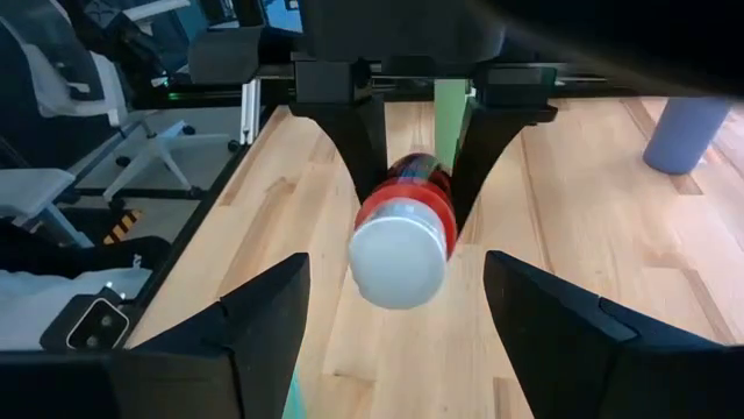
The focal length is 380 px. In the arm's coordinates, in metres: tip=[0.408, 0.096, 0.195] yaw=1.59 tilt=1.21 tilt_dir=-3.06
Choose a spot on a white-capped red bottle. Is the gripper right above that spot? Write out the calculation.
White-capped red bottle: at (401, 244)
Where the gripper would land: (406, 270)
Error right in the picture: about 0.000 m
Error up in the picture: about -0.004 m
Picture right, in the arm's axes = (cos(yaw), sin(yaw)) = (cos(1.59), sin(1.59)) = (-0.019, 1.000)
Picture up, in the arm's axes = (-sin(yaw), cos(yaw)) = (-1.000, -0.019)
Move = error right * picture right + error up * picture up = 0.000 * (-0.019, 1.000) + (-0.004) * (-1.000, -0.019) = (0.004, 0.000) m
Goal = tip + move = (0.408, 0.096) + (0.004, 0.000) = (0.412, 0.096) m
Length of the move = sqrt(0.004^2 + 0.000^2) = 0.004 m
Lined up (within 0.02 m)? 0.004 < 0.02, so yes
